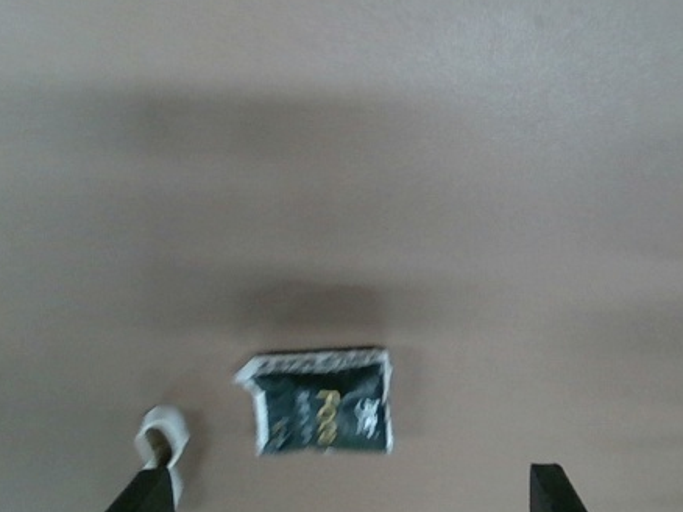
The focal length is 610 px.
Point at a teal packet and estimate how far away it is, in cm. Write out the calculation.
Location: (317, 398)
Opposite edges: (255, 401), (387, 400)
Apparent span = √((387 − 255)² + (401 − 400)²) = 132 px
True span ≈ 6.9 cm
Depth = focal length × true span ÷ apparent span = 610 × 6.9 ÷ 132 = 31.9 cm
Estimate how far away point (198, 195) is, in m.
0.311
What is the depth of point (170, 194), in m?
0.310
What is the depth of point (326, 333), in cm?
33.2
